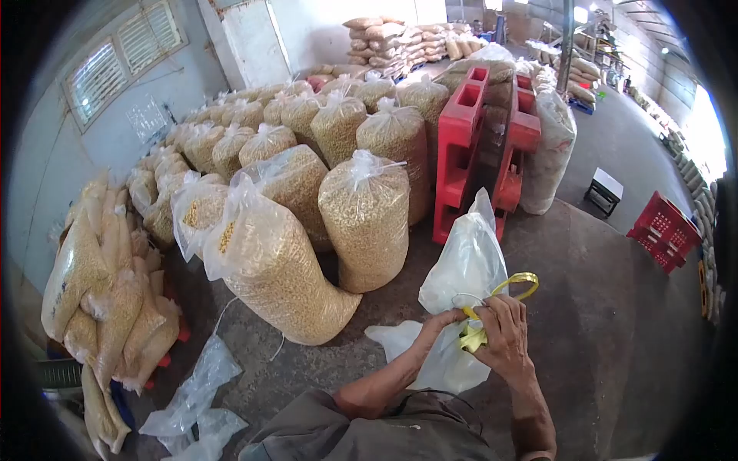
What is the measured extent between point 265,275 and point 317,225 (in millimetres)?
639

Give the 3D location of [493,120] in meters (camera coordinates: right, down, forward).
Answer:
(1.150, -1.039, 1.836)

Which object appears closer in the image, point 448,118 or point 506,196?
point 448,118

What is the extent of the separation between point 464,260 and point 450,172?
3.455 feet

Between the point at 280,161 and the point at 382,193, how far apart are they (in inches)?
29.12

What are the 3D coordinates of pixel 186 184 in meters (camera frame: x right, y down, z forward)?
(-1.141, -0.292, 1.117)

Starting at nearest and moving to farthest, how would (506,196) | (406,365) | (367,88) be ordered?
(406,365), (506,196), (367,88)

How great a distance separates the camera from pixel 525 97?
3.330 ft

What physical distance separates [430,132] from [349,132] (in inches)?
22.94

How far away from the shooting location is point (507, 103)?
1.75 metres

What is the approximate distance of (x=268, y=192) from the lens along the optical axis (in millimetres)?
1141

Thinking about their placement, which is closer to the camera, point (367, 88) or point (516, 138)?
point (516, 138)

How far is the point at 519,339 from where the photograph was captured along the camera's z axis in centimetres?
29.9

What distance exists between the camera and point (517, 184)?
1.17m

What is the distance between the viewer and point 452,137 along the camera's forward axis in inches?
38.21

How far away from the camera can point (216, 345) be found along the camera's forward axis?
4.654 ft

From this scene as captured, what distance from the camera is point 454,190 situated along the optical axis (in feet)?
3.98

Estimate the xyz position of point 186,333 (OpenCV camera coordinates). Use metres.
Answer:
(-1.755, 0.970, 1.586)

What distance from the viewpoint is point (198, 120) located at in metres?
2.62

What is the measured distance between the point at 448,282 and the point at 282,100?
7.359 feet

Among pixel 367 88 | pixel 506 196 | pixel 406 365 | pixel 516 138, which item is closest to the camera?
pixel 406 365

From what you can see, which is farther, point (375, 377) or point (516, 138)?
point (516, 138)

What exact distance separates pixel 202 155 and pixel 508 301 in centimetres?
269.1
